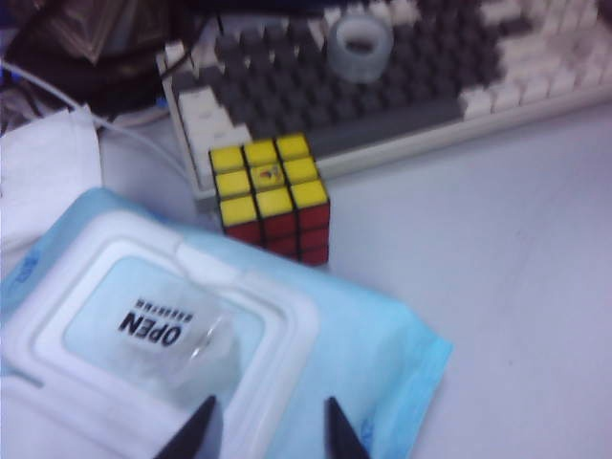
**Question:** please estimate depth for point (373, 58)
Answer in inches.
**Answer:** 12 in

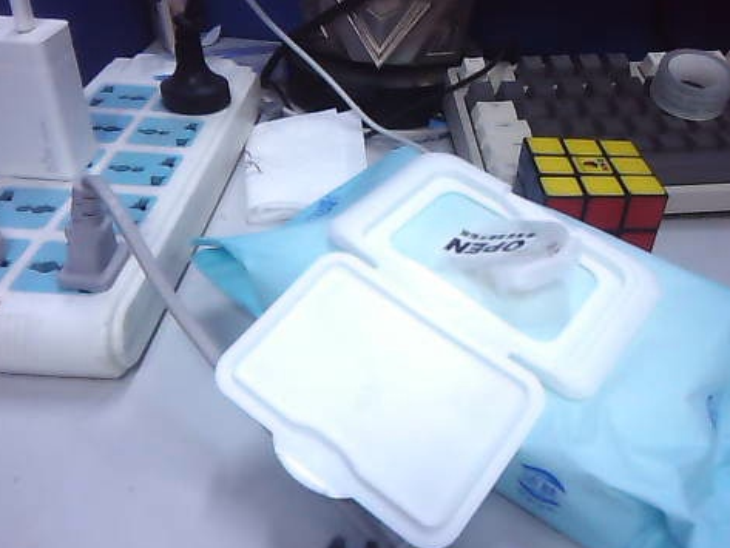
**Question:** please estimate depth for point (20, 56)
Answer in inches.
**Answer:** 13 in

